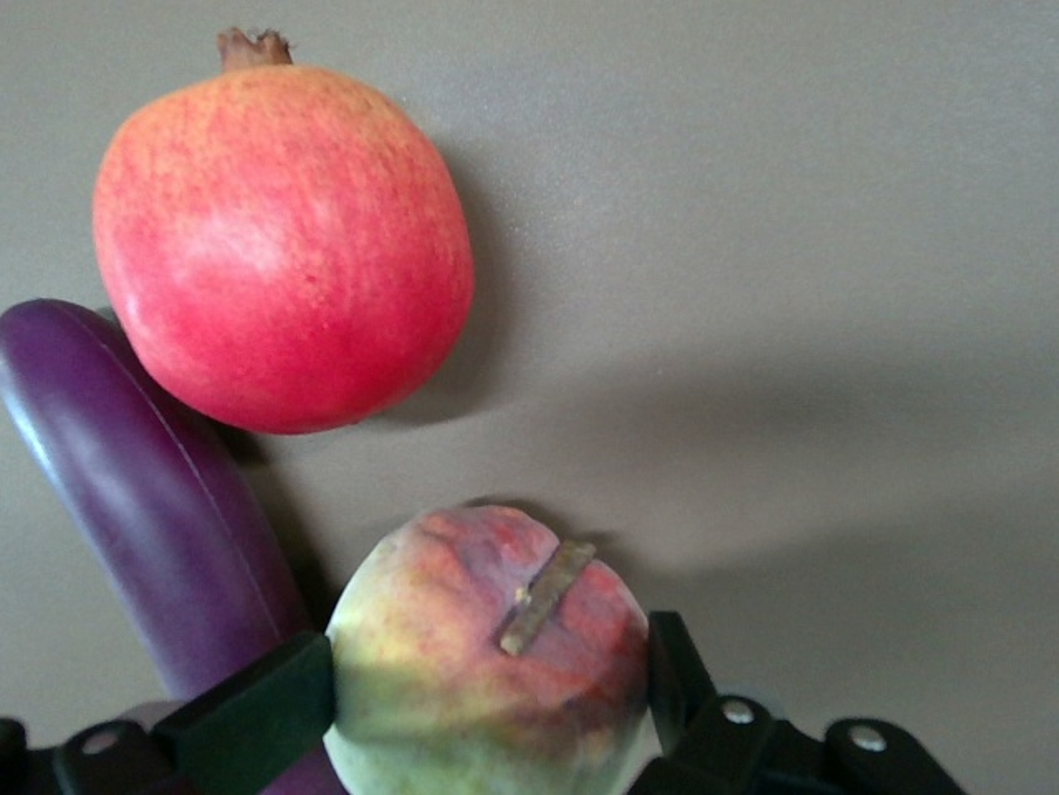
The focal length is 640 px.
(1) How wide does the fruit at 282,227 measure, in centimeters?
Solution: approx. 7.4 centimeters
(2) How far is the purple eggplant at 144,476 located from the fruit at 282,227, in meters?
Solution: approx. 0.085 meters
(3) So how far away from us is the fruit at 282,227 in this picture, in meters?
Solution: approx. 0.114 meters
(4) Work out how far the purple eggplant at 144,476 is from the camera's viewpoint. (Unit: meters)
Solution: approx. 0.159 meters
